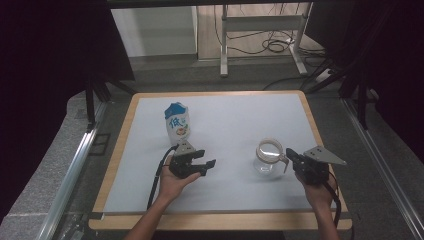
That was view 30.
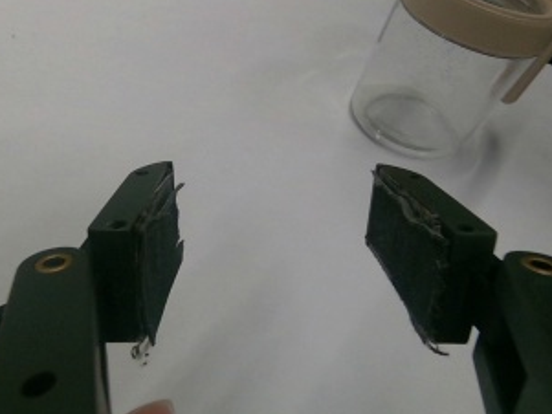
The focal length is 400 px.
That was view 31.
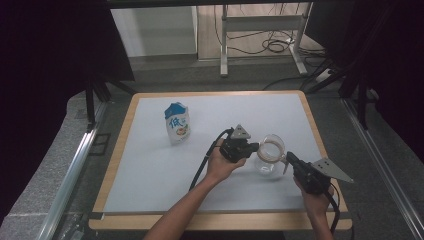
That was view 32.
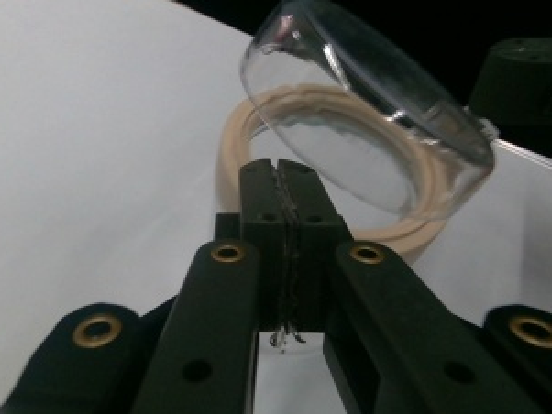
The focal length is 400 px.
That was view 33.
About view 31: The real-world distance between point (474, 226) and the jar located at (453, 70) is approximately 16.2 centimetres.
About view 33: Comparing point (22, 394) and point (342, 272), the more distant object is point (342, 272).
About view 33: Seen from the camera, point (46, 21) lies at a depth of 31.4 centimetres.
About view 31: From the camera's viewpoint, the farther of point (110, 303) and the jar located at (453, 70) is the jar located at (453, 70).
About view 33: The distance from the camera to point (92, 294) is 18.4 centimetres.
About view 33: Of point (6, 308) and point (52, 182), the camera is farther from point (52, 182).
